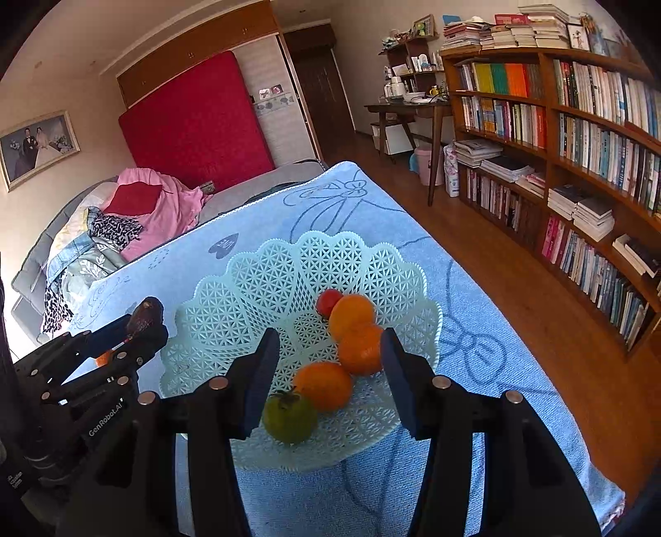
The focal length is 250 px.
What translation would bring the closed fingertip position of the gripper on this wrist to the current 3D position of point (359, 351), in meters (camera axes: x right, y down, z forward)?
(0.020, 0.016, 0.031)

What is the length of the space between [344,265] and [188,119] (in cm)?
328.3

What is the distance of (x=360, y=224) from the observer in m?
0.347

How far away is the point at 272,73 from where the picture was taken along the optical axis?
98.51 inches

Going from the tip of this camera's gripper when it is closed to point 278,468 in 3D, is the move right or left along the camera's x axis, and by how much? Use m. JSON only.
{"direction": "left", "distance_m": 0.025}

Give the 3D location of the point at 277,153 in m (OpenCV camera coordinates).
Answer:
(-0.664, -1.552, 3.060)

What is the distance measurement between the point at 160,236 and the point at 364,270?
4.992 feet

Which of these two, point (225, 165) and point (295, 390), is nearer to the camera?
point (295, 390)

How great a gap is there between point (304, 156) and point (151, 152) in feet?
6.971

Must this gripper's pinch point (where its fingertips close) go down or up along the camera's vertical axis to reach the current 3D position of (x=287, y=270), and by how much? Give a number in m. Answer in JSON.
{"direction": "up", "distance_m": 0.037}

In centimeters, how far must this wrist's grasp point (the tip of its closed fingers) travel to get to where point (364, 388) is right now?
6.6

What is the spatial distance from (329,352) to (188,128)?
3327 millimetres

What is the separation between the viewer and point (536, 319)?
31.94 inches

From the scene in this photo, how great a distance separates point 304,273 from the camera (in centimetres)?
26.2

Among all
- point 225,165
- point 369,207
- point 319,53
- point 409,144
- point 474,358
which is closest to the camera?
point 474,358

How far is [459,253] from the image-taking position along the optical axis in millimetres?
1282

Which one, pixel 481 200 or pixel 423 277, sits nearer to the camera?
pixel 423 277

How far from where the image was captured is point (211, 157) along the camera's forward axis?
2.659 m

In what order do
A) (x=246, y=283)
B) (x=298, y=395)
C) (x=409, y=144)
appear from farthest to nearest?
(x=409, y=144) > (x=246, y=283) > (x=298, y=395)

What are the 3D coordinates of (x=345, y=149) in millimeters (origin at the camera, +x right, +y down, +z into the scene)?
(285, -1936, 3730)

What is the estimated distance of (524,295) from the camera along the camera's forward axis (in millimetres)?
926

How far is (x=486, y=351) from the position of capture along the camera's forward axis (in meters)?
0.168

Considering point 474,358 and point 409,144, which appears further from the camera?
point 409,144

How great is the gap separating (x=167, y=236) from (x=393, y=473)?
1674mm

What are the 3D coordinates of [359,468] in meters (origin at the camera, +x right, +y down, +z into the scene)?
(0.021, 0.129, 0.128)

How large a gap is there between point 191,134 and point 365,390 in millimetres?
3353

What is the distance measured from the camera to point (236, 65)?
6.913 ft
